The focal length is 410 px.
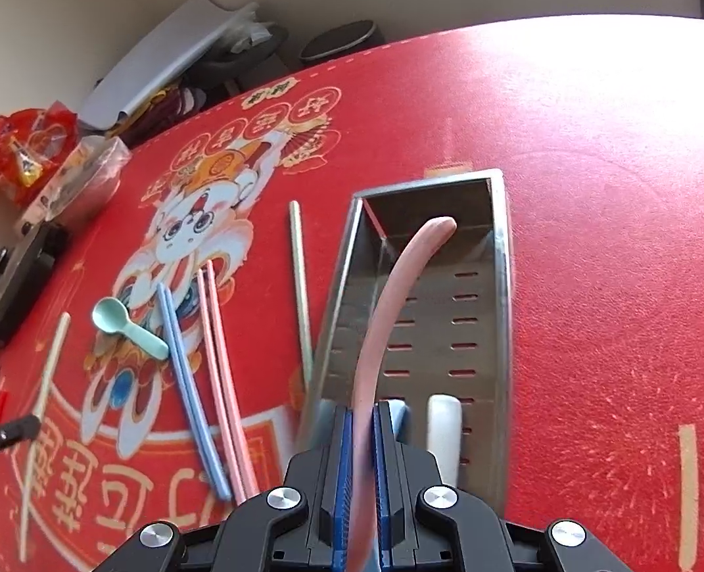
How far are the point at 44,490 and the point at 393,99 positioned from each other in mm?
556

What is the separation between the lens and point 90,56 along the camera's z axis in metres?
0.903

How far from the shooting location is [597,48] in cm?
33.2

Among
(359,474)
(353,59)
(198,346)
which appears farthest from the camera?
(353,59)

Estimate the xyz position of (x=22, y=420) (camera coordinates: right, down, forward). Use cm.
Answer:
(-25.6, 9.5, 22.3)

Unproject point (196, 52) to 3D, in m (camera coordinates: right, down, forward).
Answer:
(-0.416, -0.640, 0.912)

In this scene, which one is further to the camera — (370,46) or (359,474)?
(370,46)

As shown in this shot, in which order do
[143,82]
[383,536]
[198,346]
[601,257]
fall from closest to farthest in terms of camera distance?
[383,536], [601,257], [198,346], [143,82]

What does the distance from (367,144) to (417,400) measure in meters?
0.251

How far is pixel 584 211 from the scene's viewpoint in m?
0.230

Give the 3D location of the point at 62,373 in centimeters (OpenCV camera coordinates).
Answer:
(-34.5, 9.5, 38.5)

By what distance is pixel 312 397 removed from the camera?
18.8 centimetres

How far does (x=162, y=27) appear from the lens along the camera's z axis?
0.971 metres

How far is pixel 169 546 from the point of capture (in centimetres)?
5.8

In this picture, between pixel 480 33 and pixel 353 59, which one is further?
pixel 353 59

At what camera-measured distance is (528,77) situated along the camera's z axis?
0.338 meters

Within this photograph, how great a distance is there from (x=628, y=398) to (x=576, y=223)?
11.6 cm

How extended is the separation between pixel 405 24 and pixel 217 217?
1.031 meters

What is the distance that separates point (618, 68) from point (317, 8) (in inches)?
41.66

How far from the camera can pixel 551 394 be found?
0.178 m

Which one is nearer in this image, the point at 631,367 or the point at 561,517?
the point at 561,517

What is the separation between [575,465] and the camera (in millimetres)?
154

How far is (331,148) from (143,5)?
1318 mm
